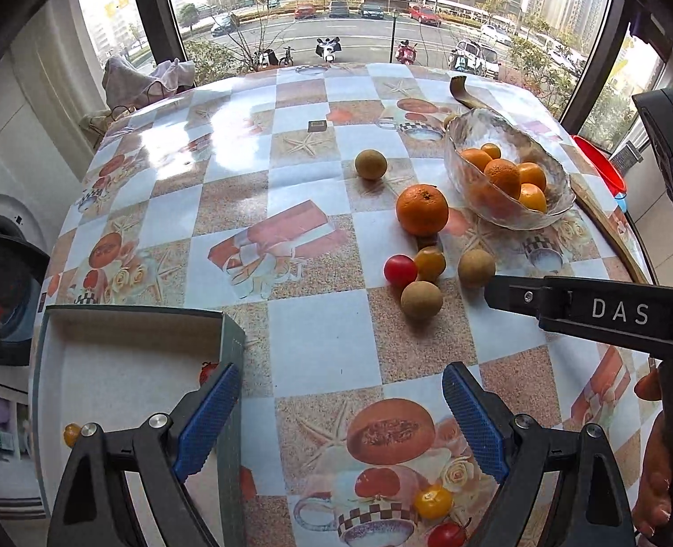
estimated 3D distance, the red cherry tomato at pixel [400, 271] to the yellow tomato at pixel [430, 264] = 2.2cm
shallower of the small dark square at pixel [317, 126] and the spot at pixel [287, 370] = the spot at pixel [287, 370]
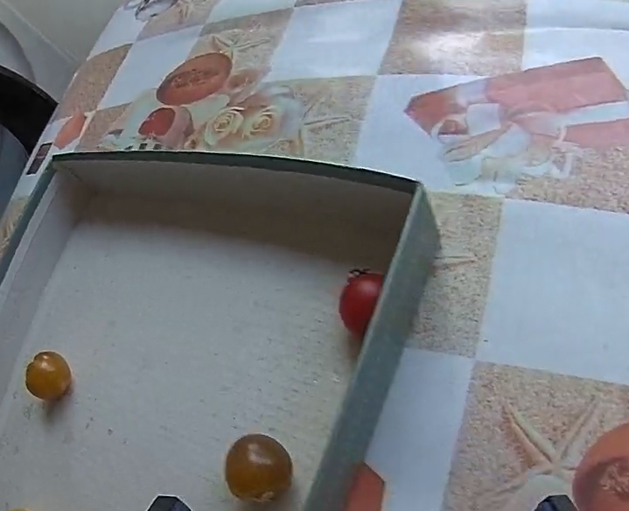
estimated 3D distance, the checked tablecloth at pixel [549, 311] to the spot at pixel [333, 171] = 8.8cm
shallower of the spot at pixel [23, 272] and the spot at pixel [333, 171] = the spot at pixel [333, 171]
